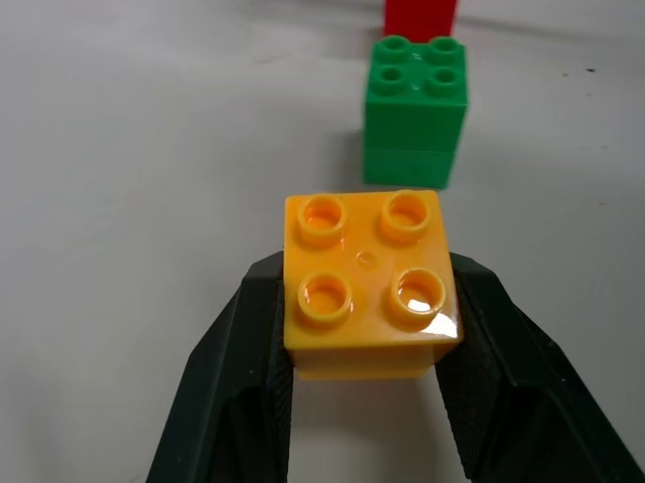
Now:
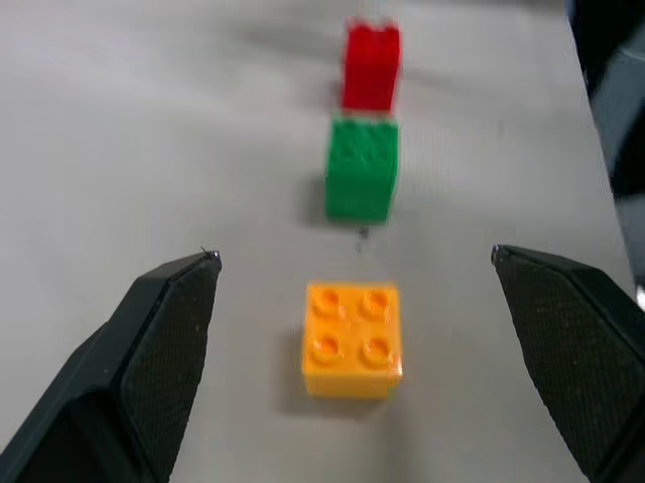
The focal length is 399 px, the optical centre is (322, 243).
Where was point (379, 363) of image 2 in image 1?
moved
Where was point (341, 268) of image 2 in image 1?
hidden
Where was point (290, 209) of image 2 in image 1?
[318, 174]
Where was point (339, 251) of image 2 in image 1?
hidden
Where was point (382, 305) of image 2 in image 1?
moved
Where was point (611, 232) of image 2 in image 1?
out of view
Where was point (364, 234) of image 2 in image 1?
hidden
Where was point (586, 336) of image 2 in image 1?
on the gripper
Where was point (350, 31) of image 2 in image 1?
out of view
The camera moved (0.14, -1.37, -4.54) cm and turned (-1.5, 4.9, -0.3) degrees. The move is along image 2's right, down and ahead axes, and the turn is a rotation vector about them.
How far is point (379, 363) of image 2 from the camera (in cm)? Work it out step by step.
Match in image 1: it moved, so can't triangulate
Depth by eye ≈ 11.8 cm
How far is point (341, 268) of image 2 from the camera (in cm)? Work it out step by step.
Match in image 1: hidden, so can't triangulate
Depth by eye ≈ 17.6 cm
